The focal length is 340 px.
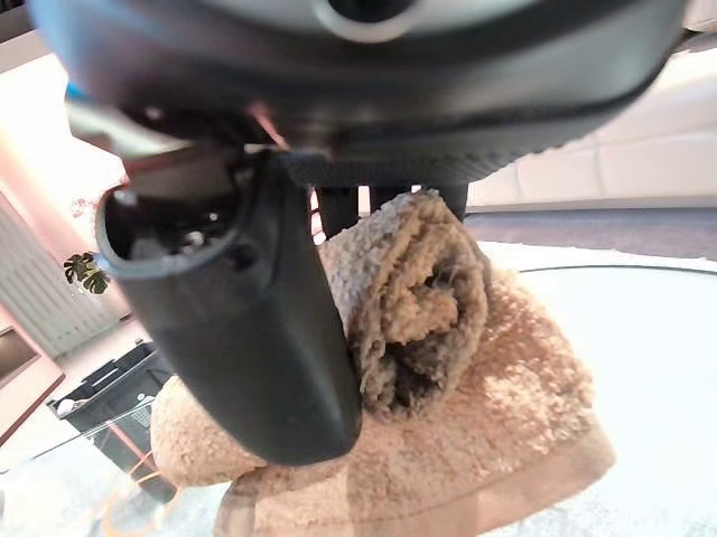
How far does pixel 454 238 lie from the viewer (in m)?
0.081

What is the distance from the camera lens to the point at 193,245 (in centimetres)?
6.1

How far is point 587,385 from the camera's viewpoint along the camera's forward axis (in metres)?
0.096

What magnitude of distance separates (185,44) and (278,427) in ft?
0.255

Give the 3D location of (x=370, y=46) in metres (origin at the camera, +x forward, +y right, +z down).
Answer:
(0.047, 0.002, -0.032)

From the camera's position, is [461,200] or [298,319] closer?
[298,319]

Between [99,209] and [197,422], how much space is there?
91 millimetres

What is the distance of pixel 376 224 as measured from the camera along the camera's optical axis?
87 millimetres

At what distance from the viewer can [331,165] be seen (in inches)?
2.93

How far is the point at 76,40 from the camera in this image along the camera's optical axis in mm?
45

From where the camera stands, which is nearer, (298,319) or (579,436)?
(298,319)

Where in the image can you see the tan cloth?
(471, 382)

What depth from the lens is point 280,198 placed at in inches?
2.52

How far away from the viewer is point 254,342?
0.072m

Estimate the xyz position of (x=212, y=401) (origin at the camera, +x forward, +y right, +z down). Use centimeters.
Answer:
(7.8, -3.4, 2.8)

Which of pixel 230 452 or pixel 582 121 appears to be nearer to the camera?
pixel 582 121

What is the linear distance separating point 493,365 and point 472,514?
48 millimetres

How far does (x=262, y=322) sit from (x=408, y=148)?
45 millimetres
